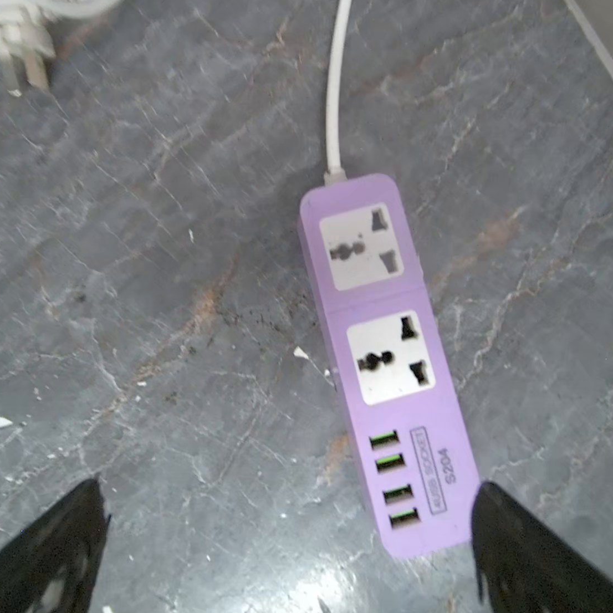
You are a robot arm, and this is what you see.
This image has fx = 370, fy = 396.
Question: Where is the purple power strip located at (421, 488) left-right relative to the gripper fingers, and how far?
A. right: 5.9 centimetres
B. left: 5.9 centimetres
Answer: A

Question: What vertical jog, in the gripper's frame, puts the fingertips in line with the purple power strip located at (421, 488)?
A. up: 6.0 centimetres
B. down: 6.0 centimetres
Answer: B

